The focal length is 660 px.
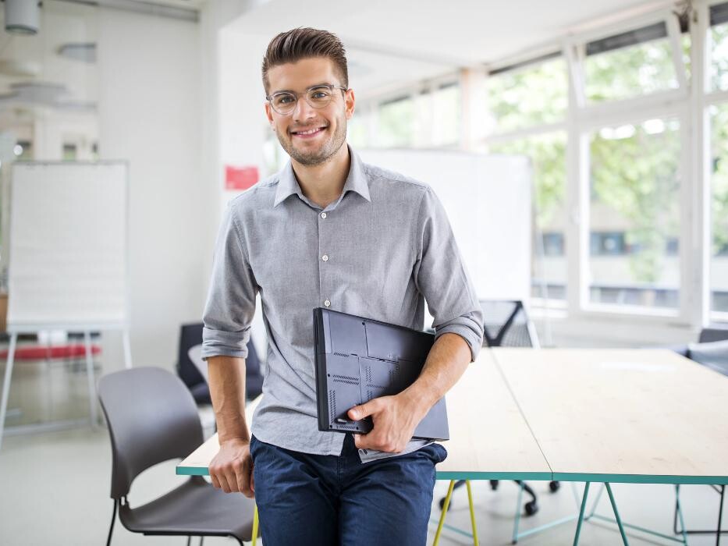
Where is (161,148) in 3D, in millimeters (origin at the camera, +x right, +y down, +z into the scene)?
(-1749, -1074, 5770)

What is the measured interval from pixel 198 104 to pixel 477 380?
4.03 m

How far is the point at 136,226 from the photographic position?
570 centimetres

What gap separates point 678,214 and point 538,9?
2.06 meters

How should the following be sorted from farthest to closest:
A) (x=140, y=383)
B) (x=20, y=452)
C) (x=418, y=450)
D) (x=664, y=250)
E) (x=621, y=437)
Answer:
(x=664, y=250) → (x=20, y=452) → (x=140, y=383) → (x=621, y=437) → (x=418, y=450)

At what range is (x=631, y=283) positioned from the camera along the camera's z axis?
5933mm

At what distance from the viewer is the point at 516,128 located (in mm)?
6827

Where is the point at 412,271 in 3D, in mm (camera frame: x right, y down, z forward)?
(109, -4, 1487)

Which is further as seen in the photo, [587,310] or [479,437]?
[587,310]

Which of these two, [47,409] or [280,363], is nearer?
[280,363]

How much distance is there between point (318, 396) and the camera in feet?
3.97

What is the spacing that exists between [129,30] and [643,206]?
467cm

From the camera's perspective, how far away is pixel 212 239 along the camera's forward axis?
18.4ft

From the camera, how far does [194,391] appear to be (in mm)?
4558

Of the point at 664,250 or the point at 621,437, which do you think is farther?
the point at 664,250

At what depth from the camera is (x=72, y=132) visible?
214 inches

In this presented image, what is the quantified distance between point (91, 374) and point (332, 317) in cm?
473

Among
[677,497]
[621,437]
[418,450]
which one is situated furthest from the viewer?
[677,497]

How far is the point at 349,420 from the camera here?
4.08 feet

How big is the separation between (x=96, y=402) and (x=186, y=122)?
8.14ft

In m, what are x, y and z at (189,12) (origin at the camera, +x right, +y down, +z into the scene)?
(-1.51, -2.26, 5.82)

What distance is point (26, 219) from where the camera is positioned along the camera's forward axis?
492 centimetres

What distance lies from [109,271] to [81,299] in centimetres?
28
